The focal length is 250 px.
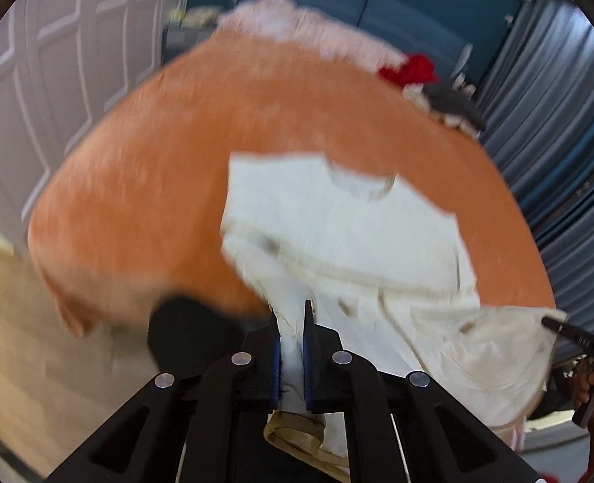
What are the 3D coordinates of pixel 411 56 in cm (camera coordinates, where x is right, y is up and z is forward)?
(83.9, 135.8, 130.8)

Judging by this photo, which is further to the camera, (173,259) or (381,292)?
(381,292)

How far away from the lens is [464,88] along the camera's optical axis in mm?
1625

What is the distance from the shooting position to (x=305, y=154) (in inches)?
22.02

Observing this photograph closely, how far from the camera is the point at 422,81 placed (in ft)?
3.96

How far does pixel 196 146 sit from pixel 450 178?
0.82 meters

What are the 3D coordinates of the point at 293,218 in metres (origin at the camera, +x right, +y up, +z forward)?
(-0.005, 0.036, 0.392)

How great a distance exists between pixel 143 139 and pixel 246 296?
1.371 feet

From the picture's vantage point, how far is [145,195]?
37.2cm

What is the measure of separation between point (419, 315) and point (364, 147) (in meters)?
0.48

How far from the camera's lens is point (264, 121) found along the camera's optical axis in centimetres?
59.1

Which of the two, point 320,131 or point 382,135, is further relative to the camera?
point 382,135

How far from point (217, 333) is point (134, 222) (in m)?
0.22

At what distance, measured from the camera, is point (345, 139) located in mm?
655

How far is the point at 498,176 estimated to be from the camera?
3.353ft

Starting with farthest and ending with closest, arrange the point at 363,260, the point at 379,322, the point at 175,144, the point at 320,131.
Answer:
1. the point at 320,131
2. the point at 175,144
3. the point at 363,260
4. the point at 379,322

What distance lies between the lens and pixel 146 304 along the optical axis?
0.979 ft

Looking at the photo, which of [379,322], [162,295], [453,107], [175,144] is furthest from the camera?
[453,107]

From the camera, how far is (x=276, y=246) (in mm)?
352

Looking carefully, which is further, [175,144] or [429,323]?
[175,144]

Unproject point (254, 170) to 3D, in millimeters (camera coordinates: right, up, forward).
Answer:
(-76, 127, 431)

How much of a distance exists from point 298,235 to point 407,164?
1.698ft

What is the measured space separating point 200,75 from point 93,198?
23.02 inches
